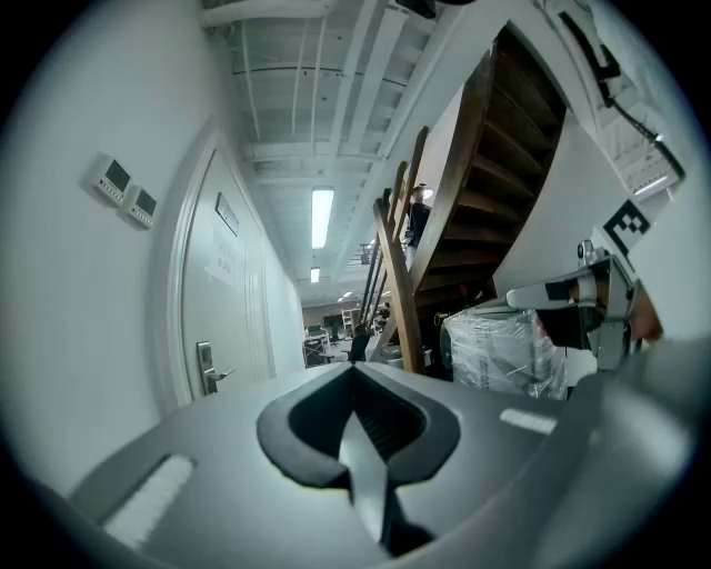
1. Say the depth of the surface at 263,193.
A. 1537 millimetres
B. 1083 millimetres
A. 1537 millimetres
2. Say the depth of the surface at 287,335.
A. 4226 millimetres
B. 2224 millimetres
B. 2224 millimetres
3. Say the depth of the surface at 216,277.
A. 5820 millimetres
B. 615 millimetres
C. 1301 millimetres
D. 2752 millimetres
B. 615 millimetres
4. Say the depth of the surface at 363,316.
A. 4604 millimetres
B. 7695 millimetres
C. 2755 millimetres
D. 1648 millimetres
C. 2755 millimetres
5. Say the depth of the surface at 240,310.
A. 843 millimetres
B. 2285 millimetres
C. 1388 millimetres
A. 843 millimetres
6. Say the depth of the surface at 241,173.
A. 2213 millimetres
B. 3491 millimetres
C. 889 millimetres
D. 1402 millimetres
C. 889 millimetres
